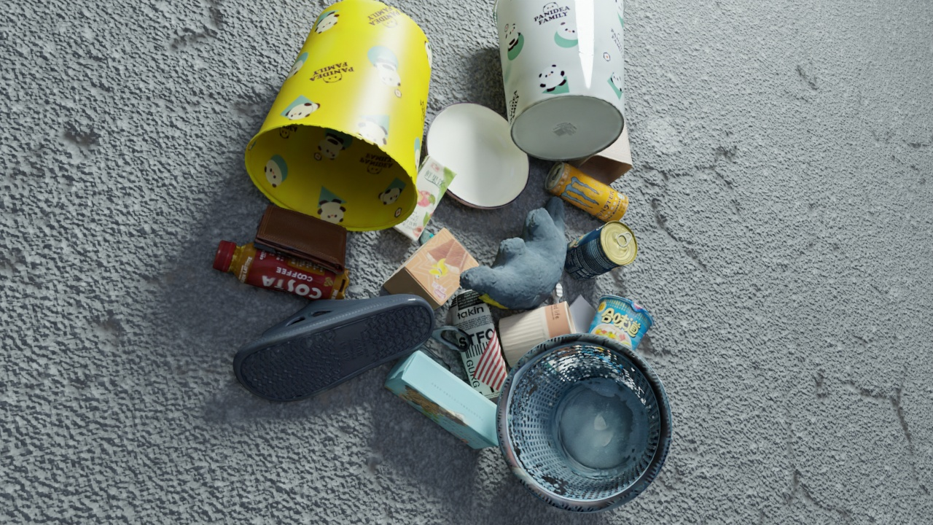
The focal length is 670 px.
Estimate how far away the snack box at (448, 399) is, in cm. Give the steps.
Edges: (390, 370), (498, 445)
Physical size ≈ 18.5 cm
Apparent size = √((498 − 390)² + (445 − 370)²) = 131 px
Distance from the camera = focal length × physical size / apparent size = 670 × 18.5 / 131 = 94.6 cm
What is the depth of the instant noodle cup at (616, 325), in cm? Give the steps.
Edges: (598, 301), (653, 322)
Physical size ≈ 9.5 cm
Apparent size = √((653 − 598)² + (322 − 301)²) = 59 px
Distance from the camera = focal length × physical size / apparent size = 670 × 9.5 / 59 = 107.9 cm
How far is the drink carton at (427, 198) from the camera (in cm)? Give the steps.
Edges: (443, 164), (402, 234)
Physical size ≈ 12.2 cm
Apparent size = √((443 − 402)² + (234 − 164)²) = 81 px
Distance from the camera = focal length × physical size / apparent size = 670 × 12.2 / 81 = 100.9 cm
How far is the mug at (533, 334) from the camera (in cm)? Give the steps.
Edges: (500, 344), (574, 323)
Physical size ≈ 11.7 cm
Apparent size = √((574 − 500)² + (344 − 323)²) = 77 px
Distance from the camera = focal length × physical size / apparent size = 670 × 11.7 / 77 = 101.8 cm
